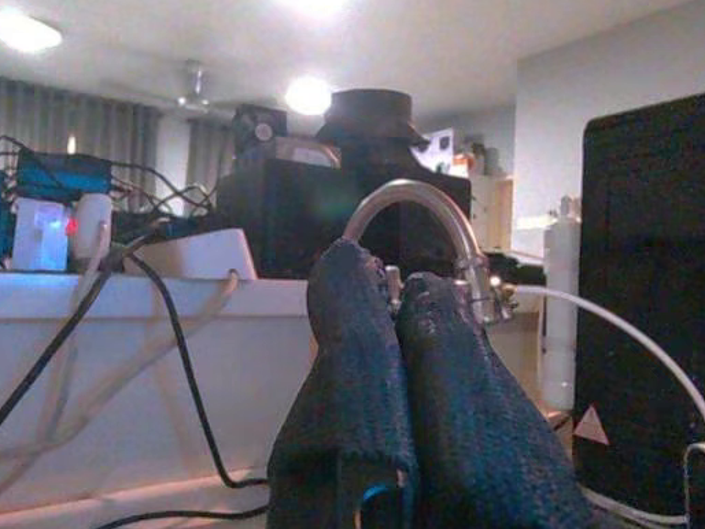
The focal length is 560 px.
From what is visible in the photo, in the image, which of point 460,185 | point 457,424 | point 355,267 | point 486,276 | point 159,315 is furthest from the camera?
point 460,185

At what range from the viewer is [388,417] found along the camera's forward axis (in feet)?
0.201

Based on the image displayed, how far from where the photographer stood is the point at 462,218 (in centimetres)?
43.9

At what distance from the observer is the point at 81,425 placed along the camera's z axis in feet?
1.541

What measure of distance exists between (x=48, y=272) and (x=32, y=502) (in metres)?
0.193

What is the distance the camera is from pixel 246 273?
0.522 metres

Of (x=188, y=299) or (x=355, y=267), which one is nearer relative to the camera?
(x=355, y=267)

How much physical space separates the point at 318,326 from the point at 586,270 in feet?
2.012

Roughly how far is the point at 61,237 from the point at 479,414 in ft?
1.693

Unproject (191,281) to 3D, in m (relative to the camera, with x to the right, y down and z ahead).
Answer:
(-0.146, 0.016, 0.504)

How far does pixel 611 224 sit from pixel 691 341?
0.146m

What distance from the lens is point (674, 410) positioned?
1.817 ft

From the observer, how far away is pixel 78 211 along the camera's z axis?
0.486 m

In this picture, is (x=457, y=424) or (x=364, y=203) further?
(x=364, y=203)

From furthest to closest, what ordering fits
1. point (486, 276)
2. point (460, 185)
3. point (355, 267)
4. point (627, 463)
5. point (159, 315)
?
point (460, 185)
point (627, 463)
point (159, 315)
point (486, 276)
point (355, 267)

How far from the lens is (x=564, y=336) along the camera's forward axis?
664 millimetres

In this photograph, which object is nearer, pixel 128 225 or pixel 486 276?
pixel 486 276

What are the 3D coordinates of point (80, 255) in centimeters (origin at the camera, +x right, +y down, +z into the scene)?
(-23.8, -0.7, 48.1)

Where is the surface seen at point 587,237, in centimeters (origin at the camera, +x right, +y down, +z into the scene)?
(26.7, -3.0, 63.3)

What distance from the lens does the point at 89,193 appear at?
0.487 m

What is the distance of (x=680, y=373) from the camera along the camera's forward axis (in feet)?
1.629

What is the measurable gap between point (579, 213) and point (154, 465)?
53.7cm
